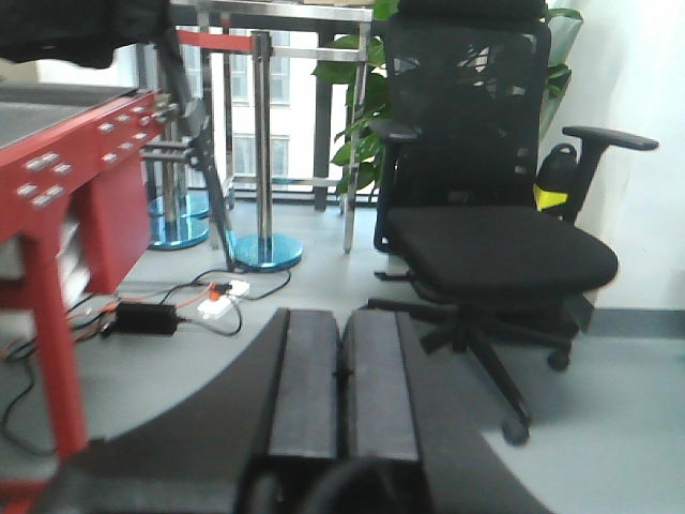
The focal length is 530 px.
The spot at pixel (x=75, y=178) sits 0.802 m from the camera.
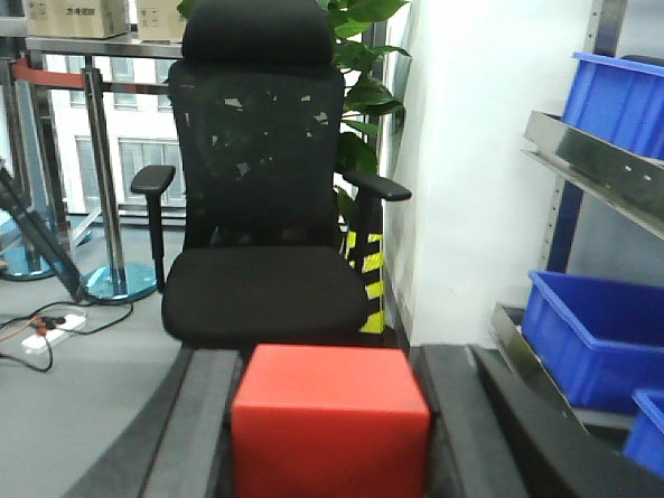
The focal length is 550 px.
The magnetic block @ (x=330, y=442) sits 0.086 m from the camera.
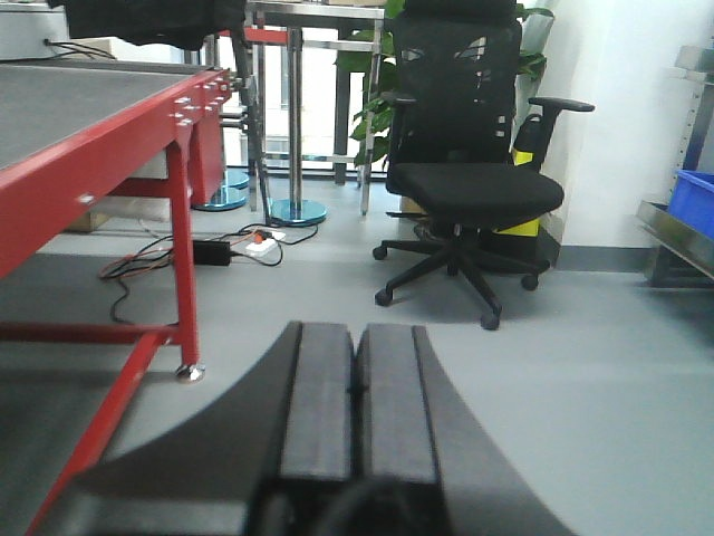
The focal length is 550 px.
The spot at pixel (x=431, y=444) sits 0.080 m from the camera.
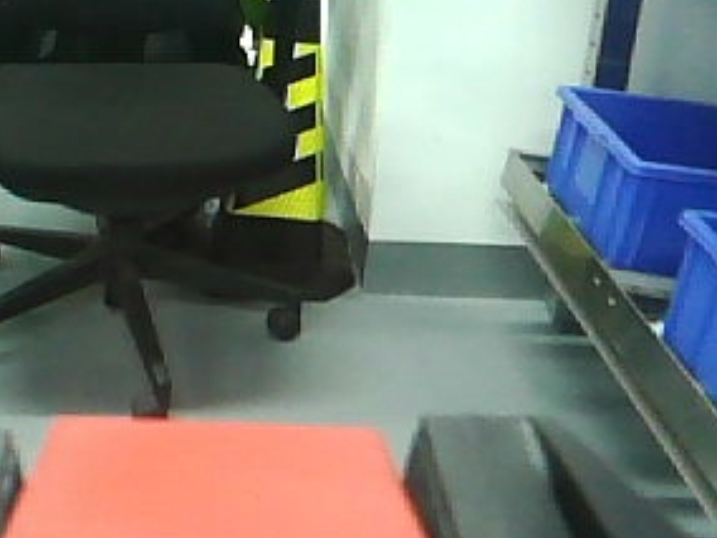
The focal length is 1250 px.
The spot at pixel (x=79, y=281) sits 2.018 m from the camera.
